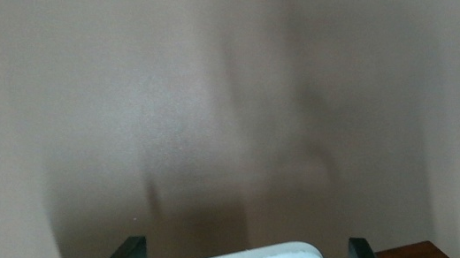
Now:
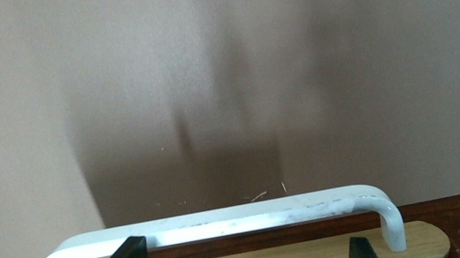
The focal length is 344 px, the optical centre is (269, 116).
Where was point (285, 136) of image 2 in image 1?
[249, 198]
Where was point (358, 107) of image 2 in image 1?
[314, 170]
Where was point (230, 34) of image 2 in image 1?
[198, 108]
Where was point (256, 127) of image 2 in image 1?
[222, 191]
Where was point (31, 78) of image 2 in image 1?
[11, 149]
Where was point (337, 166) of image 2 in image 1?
[298, 225]
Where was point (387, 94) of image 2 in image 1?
[339, 158]
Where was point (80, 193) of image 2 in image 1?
out of view
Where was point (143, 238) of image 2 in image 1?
on the gripper
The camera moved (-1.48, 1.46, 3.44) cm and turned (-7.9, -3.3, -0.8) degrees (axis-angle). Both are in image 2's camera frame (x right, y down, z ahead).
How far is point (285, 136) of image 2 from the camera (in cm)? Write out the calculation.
Same point in image 1: (249, 198)
Lens distortion: small
Corrected for the turn = (249, 198) rotated by (7.9, 3.3, 0.8) degrees = (268, 149)
Parallax in x = 268 - 285 = -17 px
Pixels from centre = 268 - 269 = -1 px
Depth = (focal length × move right - pixels from centre × move ahead) / parallax = (344 × (-1.48) - (-1) × 3.44) / (-17) = (-509.12 - (-3.44)) / (-17) = -505.68 / (-17) = 29.7 cm
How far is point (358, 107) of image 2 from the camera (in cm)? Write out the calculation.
Same point in image 1: (314, 170)
Lens distortion: small
Corrected for the turn = (314, 170) rotated by (7.9, 3.3, 0.8) degrees = (333, 123)
Parallax in x = 333 - 358 = -25 px
Pixels from centre = 333 - 269 = 64 px
Depth = (focal length × move right - pixels from centre × move ahead) / parallax = (344 × (-1.48) - 64 × 3.44) / (-25) = (-509.12 - 220.16) / (-25) = -729.28 / (-25) = 29.2 cm
